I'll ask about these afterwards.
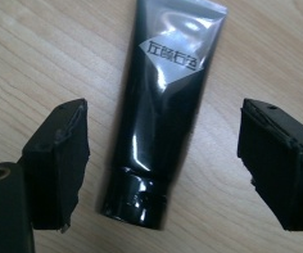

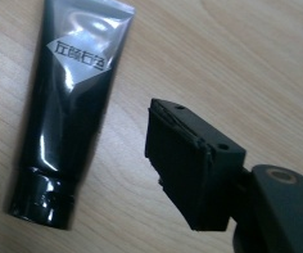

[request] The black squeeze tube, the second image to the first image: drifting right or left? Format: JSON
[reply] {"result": "right"}
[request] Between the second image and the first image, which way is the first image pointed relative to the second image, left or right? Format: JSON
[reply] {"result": "left"}
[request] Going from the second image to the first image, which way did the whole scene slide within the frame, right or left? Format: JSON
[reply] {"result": "right"}
